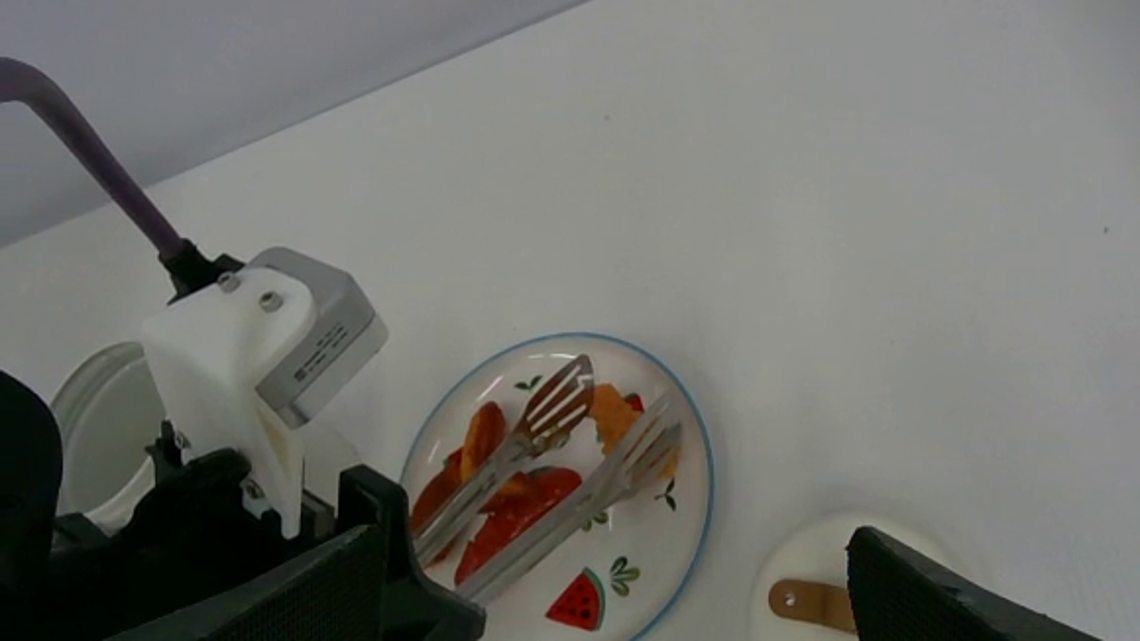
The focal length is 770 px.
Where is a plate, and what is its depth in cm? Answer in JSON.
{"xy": [626, 567], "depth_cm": 42.6}
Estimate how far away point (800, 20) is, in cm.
52.7
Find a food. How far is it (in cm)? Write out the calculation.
Position in the image: (578, 610)
Edges: (564, 590), (602, 621)
Apparent size = √((602 - 564)² + (621 - 590)²) = 49 px
True size ≈ 2.8 cm
Distance from the camera = focal length × true size / apparent size = 770 × 2.8 / 49 = 44.0 cm
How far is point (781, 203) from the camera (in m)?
0.481
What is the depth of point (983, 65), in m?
0.463
